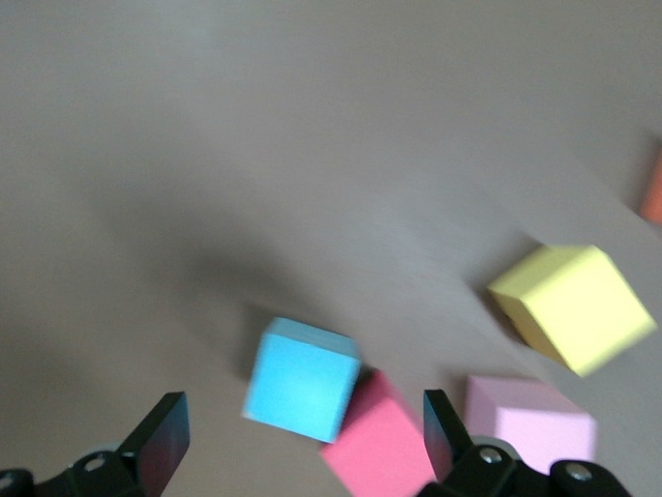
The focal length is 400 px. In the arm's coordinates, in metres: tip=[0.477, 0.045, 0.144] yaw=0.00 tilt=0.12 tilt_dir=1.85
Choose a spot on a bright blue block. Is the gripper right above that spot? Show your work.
Bright blue block: at (306, 364)
Spot straight below the gripper: (321, 339)
Error right in the image ≈ -0.008 m
Error up in the image ≈ -0.014 m
Image right, in the arm's axes = (cos(yaw), sin(yaw)) = (cos(0.00), sin(0.00)) = (1.000, 0.000)
Image up, in the arm's axes = (-sin(yaw), cos(yaw)) = (0.000, 1.000)
Move = error right × image right + error up × image up = -0.008 × (1.000, 0.000) + (-0.014) × (0.000, 1.000) = (-0.008, -0.014) m
Goal = tip + move = (0.477, 0.045) + (-0.008, -0.014) = (0.469, 0.031) m
Distance to move = √((-0.008)² + (-0.014)²) = 0.016 m
Lined up (within 0.02 m)? 0.016 < 0.02, so yes
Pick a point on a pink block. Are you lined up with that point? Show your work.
Pink block: at (378, 456)
Spot straight below the gripper: (321, 339)
Error right in the image ≈ 0.037 m
Error up in the image ≈ -0.074 m
Image right, in the arm's axes = (cos(yaw), sin(yaw)) = (cos(0.00), sin(0.00)) = (1.000, 0.000)
Image up, in the arm's axes = (-sin(yaw), cos(yaw)) = (0.000, 1.000)
Move = error right × image right + error up × image up = 0.037 × (1.000, 0.000) + (-0.074) × (0.000, 1.000) = (0.037, -0.074) m
Goal = tip + move = (0.477, 0.045) + (0.037, -0.074) = (0.514, -0.029) m
Distance to move = √(0.037² + (-0.074)²) = 0.083 m
Lined up (within 0.02 m)? 0.083 ≥ 0.02, so no
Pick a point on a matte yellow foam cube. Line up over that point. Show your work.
Matte yellow foam cube: at (571, 304)
Spot straight below the gripper: (321, 339)
Error right in the image ≈ 0.161 m
Error up in the image ≈ 0.023 m
Image right, in the arm's axes = (cos(yaw), sin(yaw)) = (cos(0.00), sin(0.00)) = (1.000, 0.000)
Image up, in the arm's axes = (-sin(yaw), cos(yaw)) = (0.000, 1.000)
Move = error right × image right + error up × image up = 0.161 × (1.000, 0.000) + 0.023 × (0.000, 1.000) = (0.161, 0.023) m
Goal = tip + move = (0.477, 0.045) + (0.161, 0.023) = (0.638, 0.068) m
Distance to move = √(0.161² + 0.023²) = 0.163 m
Lined up before the move (within 0.02 m)? 0.163 ≥ 0.02, so no
